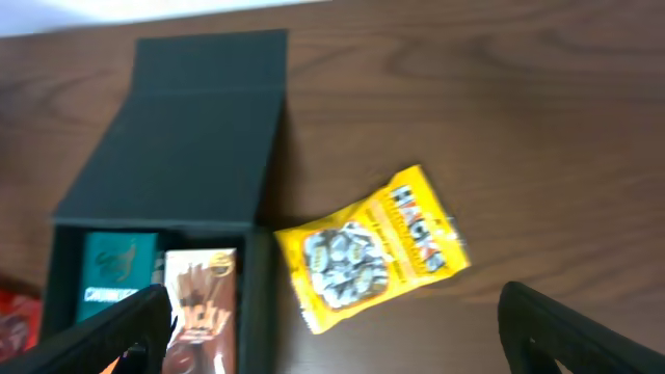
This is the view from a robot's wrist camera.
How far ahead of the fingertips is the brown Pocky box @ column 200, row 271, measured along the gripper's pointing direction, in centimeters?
20.2 centimetres
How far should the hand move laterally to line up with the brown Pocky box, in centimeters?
left 13.3 centimetres
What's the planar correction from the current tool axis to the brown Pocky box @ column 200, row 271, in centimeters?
left 13.3 centimetres; down 15.1 centimetres
